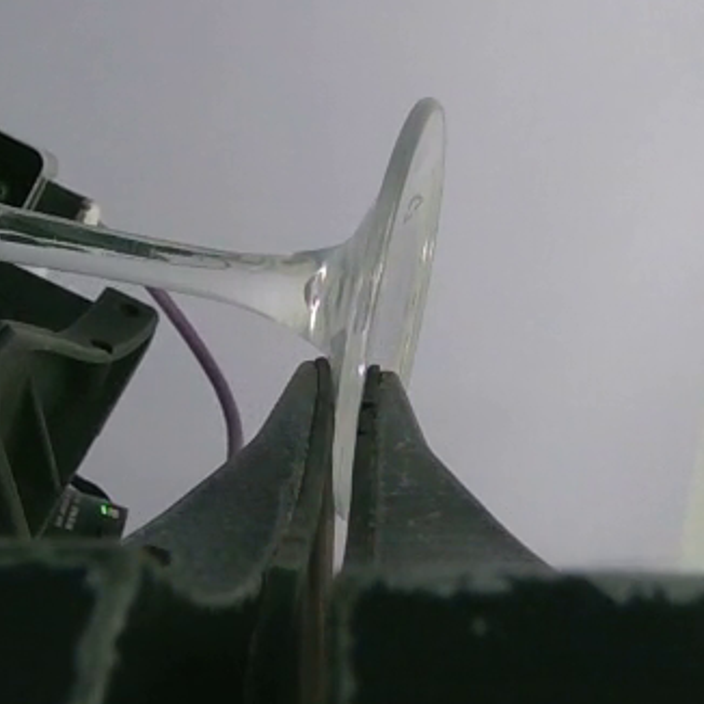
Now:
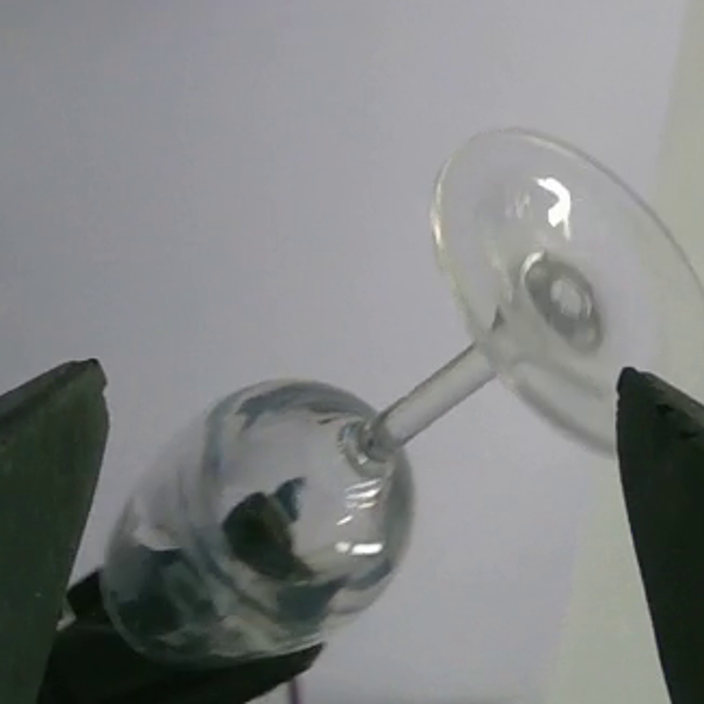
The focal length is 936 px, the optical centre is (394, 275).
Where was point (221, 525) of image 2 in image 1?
moved
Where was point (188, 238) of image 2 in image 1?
[254, 133]
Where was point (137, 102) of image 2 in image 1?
out of view
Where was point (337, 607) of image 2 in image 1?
moved
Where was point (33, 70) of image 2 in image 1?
out of view
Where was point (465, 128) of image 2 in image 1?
out of view
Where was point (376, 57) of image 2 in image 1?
out of view
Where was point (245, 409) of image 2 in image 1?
moved
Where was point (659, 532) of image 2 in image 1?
on the gripper
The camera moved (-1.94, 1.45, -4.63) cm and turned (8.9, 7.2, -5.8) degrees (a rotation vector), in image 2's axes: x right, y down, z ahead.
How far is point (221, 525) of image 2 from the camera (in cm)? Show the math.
Match in image 1: it moved, so can't triangulate
Depth by eye ≈ 23.8 cm
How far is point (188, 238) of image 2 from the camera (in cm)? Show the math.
Match in image 1: (254, 133)
Lens distortion: small
Without the rotation = (254, 133) rotated by (-8.9, -7.2, 5.8) degrees = (141, 258)
Parallax in x = 141 − 188 = -47 px
Pixels from centre = 141 − 394 = -253 px
Depth = (focal length × move right − pixels from centre × move ahead) ÷ parallax = (936 × (-1.94) − (-253) × (-4.63)) ÷ (-47) = (-1815.84 − 1171.39) ÷ (-47) = -2987.23 ÷ (-47) = 63.6 cm
